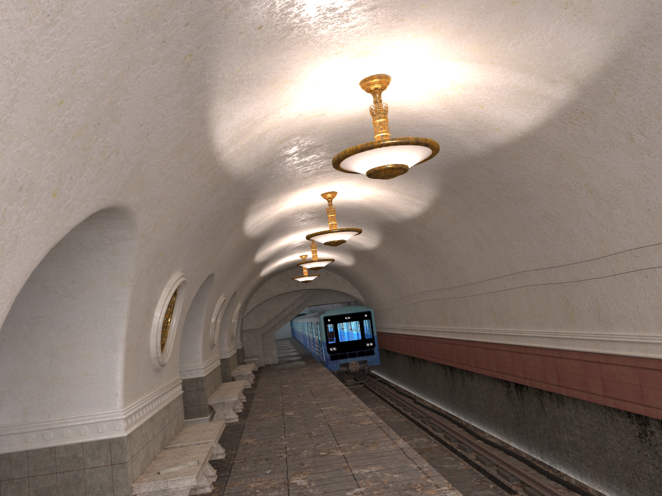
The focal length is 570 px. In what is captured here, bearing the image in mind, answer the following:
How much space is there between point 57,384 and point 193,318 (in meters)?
5.90

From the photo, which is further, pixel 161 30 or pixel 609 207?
pixel 609 207

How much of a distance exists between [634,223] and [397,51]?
3.10m

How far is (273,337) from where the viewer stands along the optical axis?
86.5 feet

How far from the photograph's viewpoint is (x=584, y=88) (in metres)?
4.90

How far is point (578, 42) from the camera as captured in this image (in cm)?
440

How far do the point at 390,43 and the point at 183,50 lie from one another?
1989 millimetres

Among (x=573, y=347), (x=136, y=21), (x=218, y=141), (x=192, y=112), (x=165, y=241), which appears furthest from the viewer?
(x=573, y=347)

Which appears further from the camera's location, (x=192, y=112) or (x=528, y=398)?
(x=528, y=398)

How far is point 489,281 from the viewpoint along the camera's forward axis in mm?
10344

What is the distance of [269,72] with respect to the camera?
4.45 meters

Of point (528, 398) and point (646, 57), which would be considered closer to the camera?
point (646, 57)

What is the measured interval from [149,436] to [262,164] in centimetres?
336

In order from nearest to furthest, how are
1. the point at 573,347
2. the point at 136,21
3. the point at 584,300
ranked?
the point at 136,21 → the point at 584,300 → the point at 573,347

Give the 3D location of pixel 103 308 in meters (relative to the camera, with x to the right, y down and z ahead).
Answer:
(-2.14, 0.57, 5.39)

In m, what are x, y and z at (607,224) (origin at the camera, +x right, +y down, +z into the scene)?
(3.05, -0.26, 6.33)

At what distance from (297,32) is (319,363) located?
65.1 feet

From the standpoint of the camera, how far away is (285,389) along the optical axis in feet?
52.1

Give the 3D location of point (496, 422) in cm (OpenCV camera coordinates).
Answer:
(332, 351, 1154)

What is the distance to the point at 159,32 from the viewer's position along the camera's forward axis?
118 inches

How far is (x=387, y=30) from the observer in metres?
4.46

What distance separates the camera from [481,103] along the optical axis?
5.82 m

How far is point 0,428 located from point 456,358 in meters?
10.0
